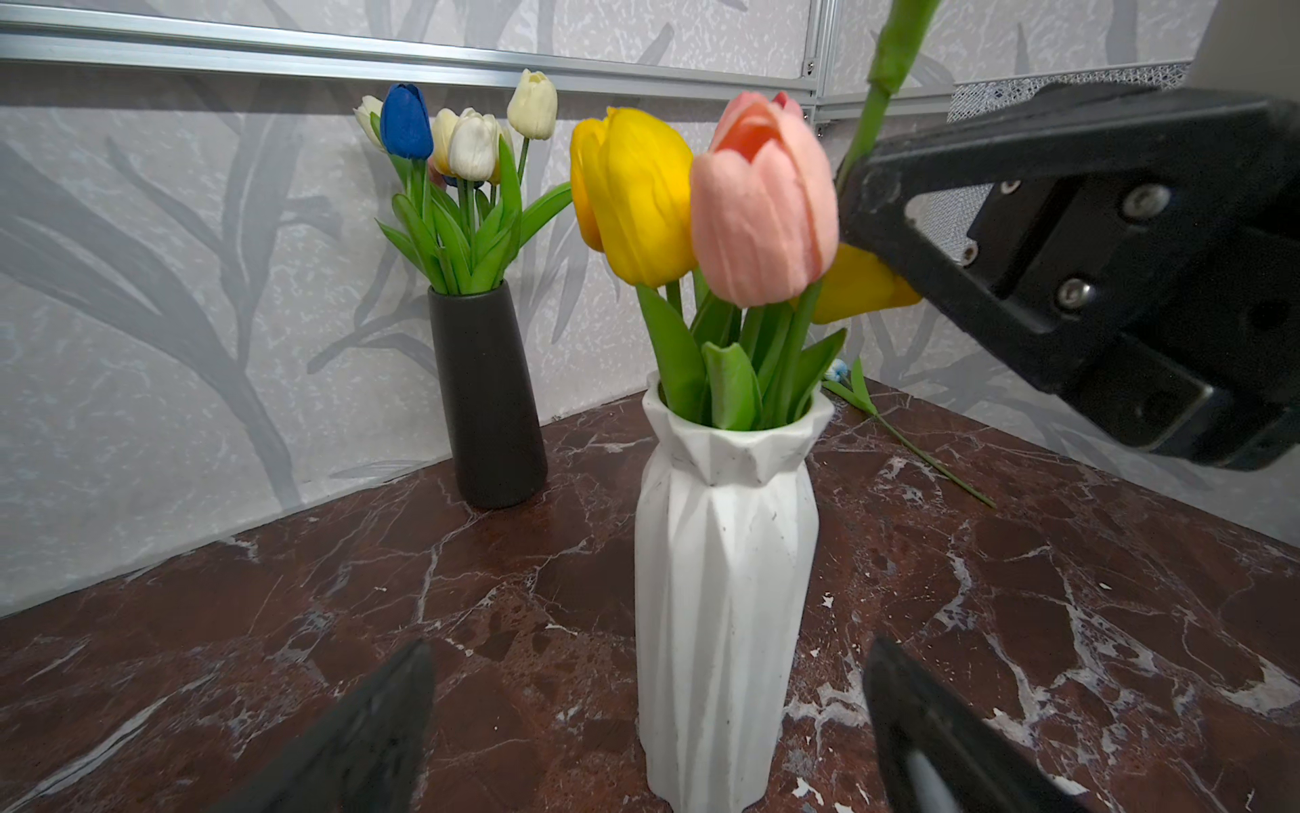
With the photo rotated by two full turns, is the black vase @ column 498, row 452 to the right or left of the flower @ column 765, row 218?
left

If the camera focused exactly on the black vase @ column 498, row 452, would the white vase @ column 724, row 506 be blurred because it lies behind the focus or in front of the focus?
in front of the focus

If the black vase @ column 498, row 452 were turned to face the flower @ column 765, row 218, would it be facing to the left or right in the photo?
right

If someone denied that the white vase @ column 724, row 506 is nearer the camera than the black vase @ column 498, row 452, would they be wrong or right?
wrong

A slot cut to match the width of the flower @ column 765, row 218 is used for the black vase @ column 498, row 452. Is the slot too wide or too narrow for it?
too narrow

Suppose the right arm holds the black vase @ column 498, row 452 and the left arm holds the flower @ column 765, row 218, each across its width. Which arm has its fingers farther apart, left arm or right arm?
right arm

